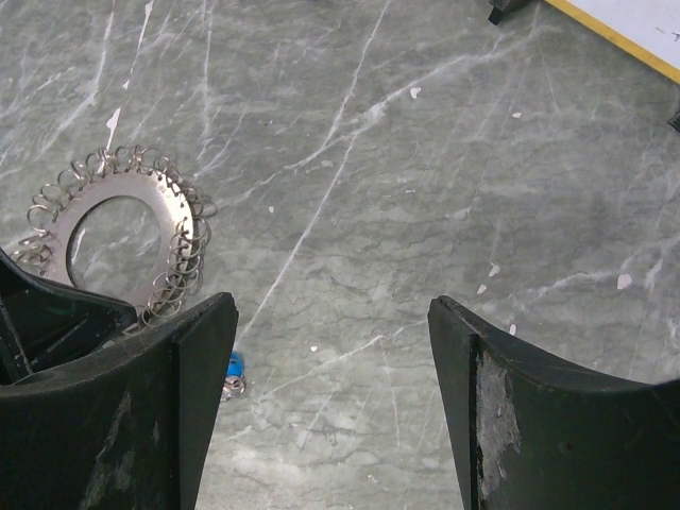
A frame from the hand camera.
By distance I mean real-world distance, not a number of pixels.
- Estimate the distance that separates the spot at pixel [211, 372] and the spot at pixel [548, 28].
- 13.3 inches
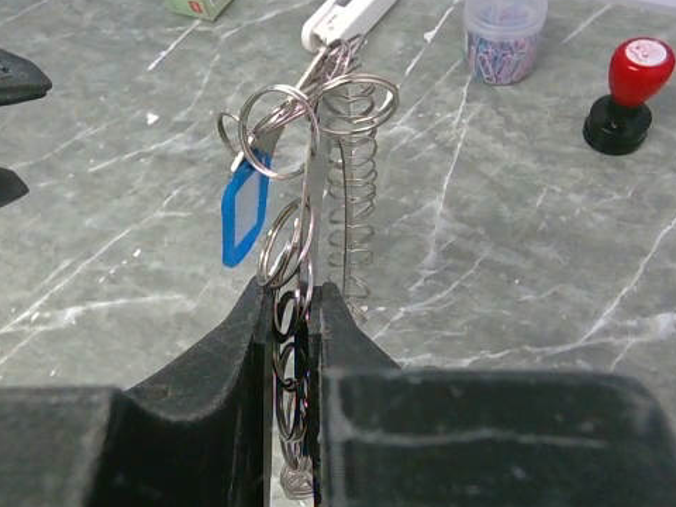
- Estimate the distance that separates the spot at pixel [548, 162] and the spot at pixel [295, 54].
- 9.4 inches
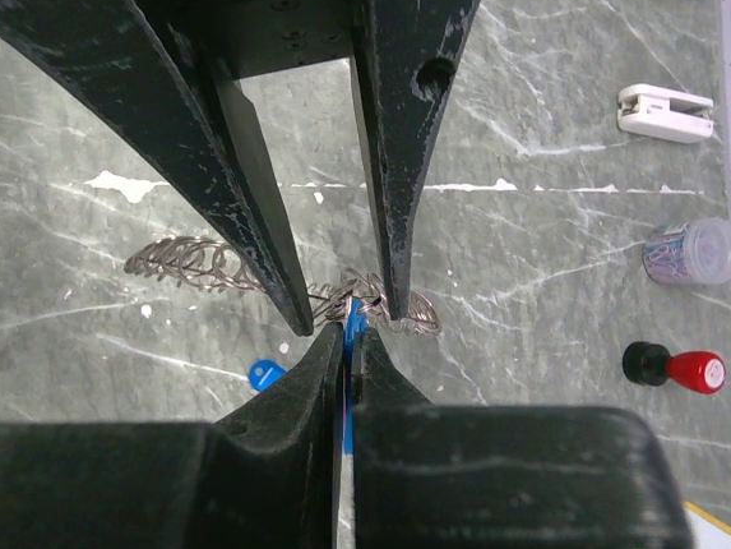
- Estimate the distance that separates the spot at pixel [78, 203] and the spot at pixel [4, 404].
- 5.1 inches
